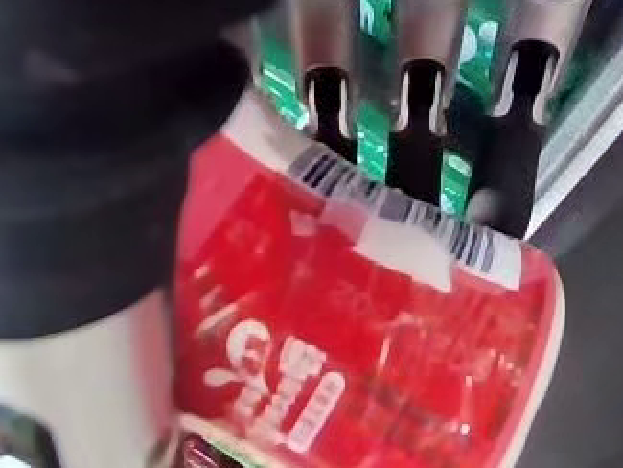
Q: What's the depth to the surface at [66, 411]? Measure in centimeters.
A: roughly 7.1 cm
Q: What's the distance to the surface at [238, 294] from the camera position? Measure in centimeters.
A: roughly 9.0 cm
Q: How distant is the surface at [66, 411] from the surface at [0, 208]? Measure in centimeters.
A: roughly 2.9 cm
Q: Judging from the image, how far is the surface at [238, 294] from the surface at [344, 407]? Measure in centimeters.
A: roughly 2.3 cm
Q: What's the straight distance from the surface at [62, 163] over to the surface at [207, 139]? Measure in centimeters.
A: roughly 1.6 cm
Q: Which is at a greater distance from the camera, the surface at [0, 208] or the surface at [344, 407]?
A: the surface at [344, 407]
